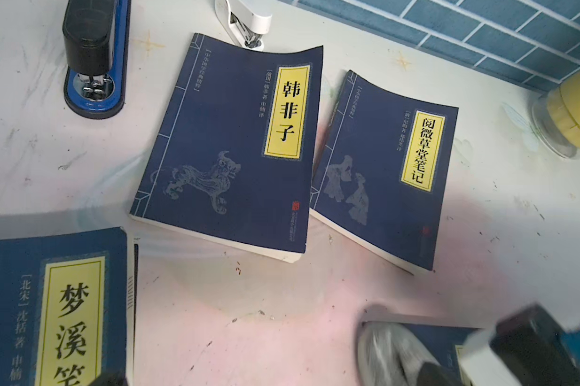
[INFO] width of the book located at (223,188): 0.126 m
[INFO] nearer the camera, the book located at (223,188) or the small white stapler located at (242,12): the book
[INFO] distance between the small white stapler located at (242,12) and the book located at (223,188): 0.168 m
